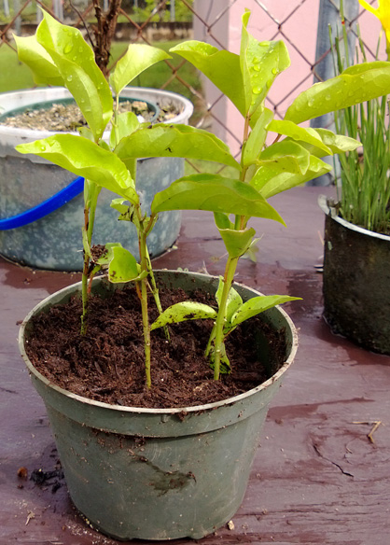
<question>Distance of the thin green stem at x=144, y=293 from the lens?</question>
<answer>~47.6 centimeters</answer>
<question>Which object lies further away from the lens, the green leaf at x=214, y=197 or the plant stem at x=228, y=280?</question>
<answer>The plant stem</answer>
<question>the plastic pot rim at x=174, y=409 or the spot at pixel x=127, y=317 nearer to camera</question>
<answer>The plastic pot rim at x=174, y=409</answer>
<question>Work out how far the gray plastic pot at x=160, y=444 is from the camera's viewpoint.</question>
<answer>~46.9 centimeters</answer>
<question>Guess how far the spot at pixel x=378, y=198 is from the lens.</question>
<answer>~69.2 centimeters</answer>
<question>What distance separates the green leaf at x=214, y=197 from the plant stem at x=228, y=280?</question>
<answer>~7.7 centimeters</answer>
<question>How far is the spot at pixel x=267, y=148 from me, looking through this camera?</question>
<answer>~42.4 centimeters</answer>
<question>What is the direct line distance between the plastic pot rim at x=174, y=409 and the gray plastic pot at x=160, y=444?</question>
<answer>~2.8 centimeters</answer>
